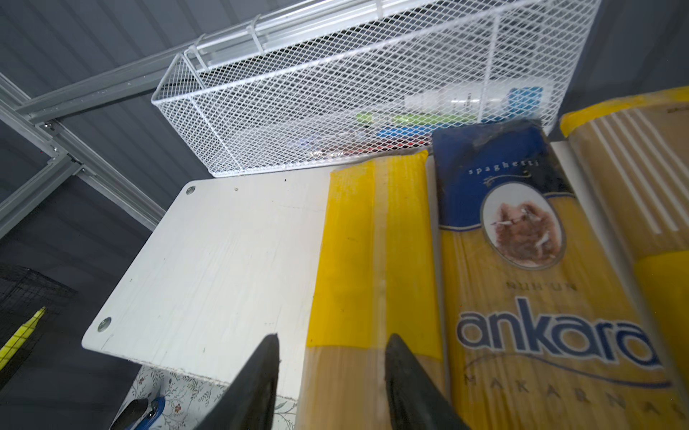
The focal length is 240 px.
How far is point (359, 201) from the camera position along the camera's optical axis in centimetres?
18.9

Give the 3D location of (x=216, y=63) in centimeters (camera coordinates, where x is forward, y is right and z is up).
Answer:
(31.3, -14.9, 17.8)

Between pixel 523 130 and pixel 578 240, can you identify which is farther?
pixel 523 130

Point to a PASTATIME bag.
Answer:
(633, 186)

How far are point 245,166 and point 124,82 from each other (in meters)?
0.260

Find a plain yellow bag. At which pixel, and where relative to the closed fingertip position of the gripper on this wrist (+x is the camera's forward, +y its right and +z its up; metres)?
[372,242], offset (0.070, 0.028, 0.030)

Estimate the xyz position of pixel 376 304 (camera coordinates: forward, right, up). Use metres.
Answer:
(0.139, 0.025, -0.051)

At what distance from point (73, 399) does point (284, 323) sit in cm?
68.8

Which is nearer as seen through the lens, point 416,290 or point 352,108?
point 416,290

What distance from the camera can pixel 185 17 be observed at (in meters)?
0.307

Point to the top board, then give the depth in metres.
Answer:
[223, 261], 0.234 metres

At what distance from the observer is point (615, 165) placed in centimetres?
15.4

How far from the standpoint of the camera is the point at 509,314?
119 mm

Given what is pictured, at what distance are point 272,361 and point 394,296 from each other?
82 millimetres

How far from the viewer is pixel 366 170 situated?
0.207m

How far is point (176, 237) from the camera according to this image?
0.910 ft

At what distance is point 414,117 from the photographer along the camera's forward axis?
0.223 meters

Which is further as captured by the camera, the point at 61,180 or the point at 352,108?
the point at 61,180

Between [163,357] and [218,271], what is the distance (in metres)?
0.072

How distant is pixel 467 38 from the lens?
0.167 meters
